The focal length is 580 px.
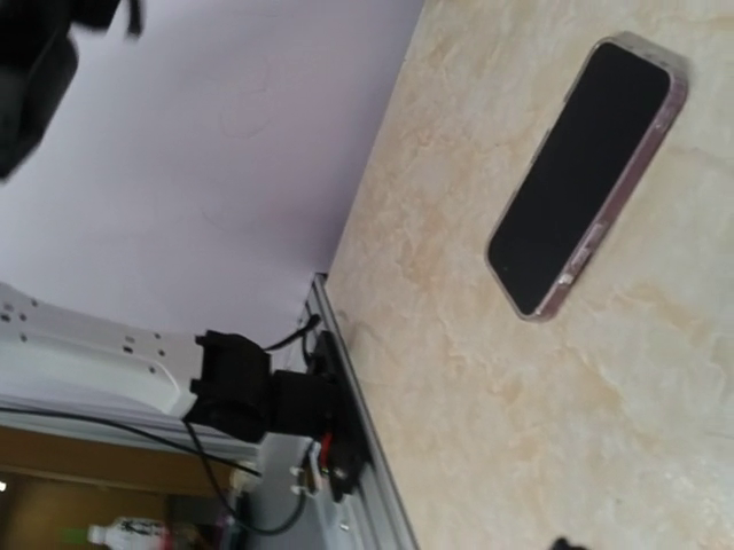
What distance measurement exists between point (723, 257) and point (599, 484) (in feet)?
0.377

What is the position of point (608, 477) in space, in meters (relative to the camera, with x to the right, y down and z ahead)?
(0.111, 0.091, 0.244)

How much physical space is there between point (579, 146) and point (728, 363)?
0.463 feet

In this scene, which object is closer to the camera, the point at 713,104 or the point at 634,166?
the point at 713,104

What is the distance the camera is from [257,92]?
633 millimetres

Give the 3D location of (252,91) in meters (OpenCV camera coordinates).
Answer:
(-0.121, -0.206, 0.631)

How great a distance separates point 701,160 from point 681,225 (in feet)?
0.096

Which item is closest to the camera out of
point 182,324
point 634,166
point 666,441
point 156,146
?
point 666,441

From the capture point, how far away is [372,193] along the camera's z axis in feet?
2.019

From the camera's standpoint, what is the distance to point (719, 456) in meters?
0.195

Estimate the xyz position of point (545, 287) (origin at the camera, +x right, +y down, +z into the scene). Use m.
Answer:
(0.097, 0.006, 0.300)

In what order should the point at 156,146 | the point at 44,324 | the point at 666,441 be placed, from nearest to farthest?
the point at 666,441, the point at 44,324, the point at 156,146

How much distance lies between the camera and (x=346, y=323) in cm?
60.7

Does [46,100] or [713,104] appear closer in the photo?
[713,104]

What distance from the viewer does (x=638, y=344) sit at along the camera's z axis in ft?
0.806

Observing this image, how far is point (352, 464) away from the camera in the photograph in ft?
1.616

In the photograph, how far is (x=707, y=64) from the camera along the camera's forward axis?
0.760ft

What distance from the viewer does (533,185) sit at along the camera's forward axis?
0.326 m

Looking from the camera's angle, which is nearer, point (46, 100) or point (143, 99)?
point (46, 100)

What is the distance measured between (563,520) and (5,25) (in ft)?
1.149

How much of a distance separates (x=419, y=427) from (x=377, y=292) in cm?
16.0

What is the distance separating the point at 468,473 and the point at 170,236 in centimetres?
49.6

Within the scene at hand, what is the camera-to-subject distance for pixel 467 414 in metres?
0.363
